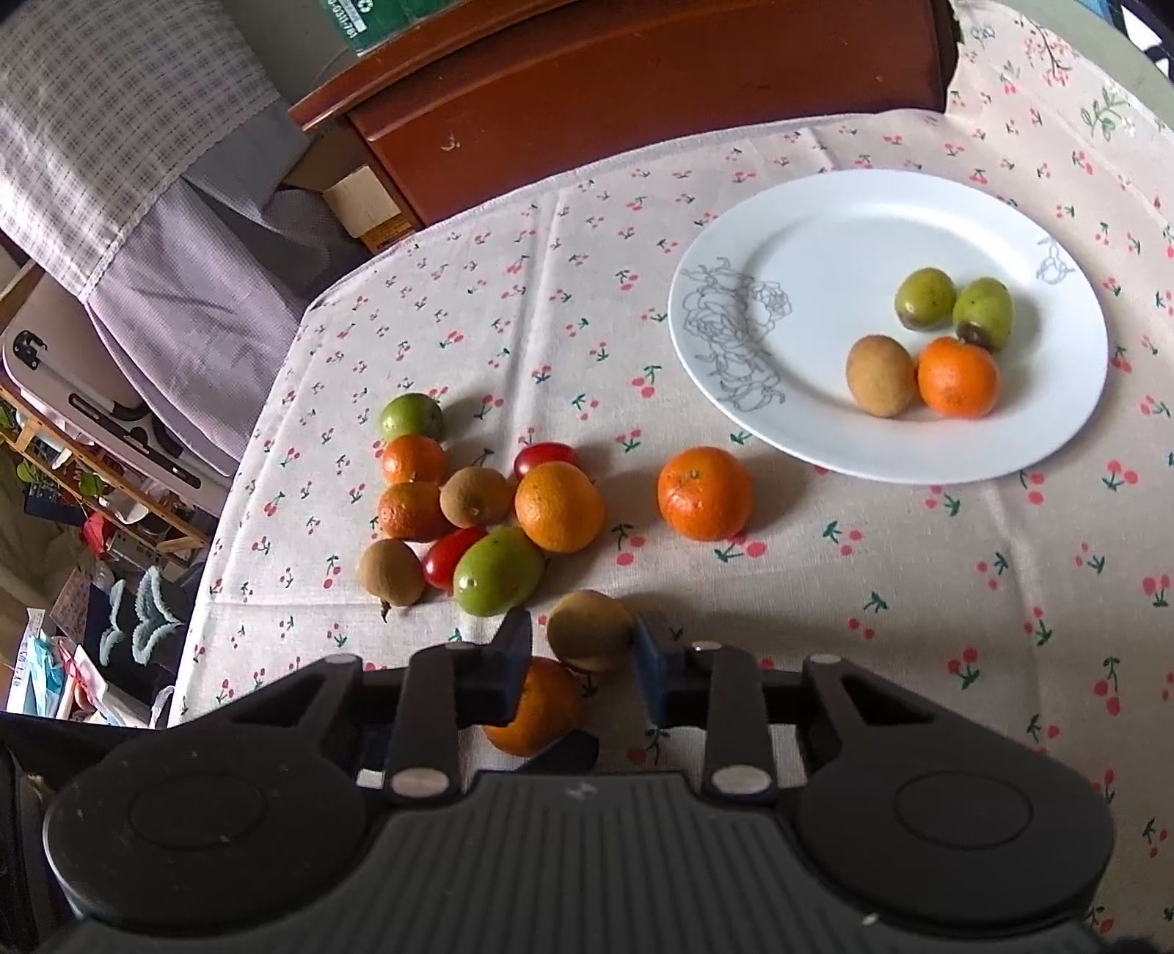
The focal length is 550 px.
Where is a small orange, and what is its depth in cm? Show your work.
Position in the image: (703, 488)
Edges: (657, 493), (753, 493)
Size in pixels = 753 - 657 = 96 px
True size ≈ 3.2 cm
Distance = focal length × true size / size in pixels = 550 × 3.2 / 96 = 18.3 cm
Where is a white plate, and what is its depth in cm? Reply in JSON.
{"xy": [772, 296], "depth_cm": 22.9}
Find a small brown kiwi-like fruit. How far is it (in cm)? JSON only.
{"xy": [882, 382], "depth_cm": 16.5}
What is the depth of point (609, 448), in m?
0.23
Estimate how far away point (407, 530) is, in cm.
22.1
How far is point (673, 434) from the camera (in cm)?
21.7
